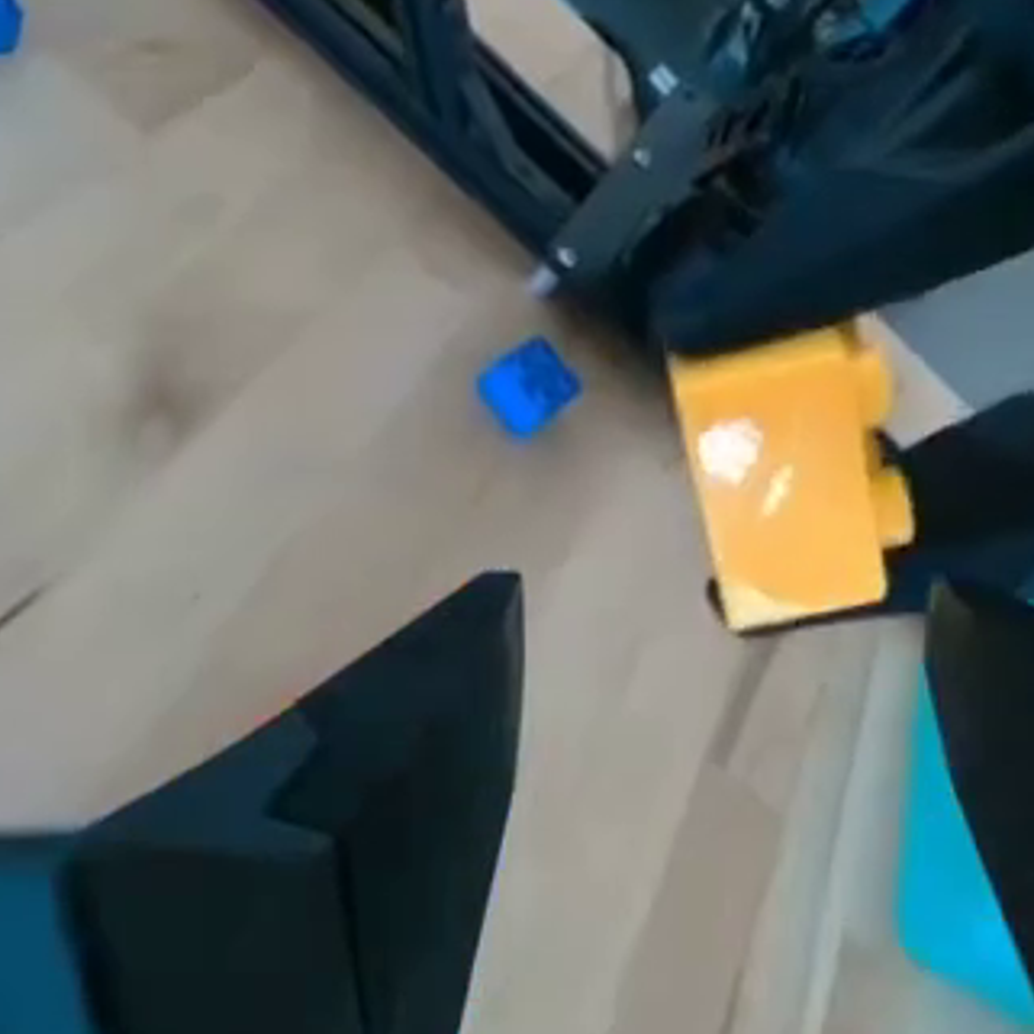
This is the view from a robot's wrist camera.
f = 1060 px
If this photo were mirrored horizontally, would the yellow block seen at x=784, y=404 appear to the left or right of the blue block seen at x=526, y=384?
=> left
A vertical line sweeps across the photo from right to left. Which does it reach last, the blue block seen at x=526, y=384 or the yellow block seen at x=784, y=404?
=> the blue block
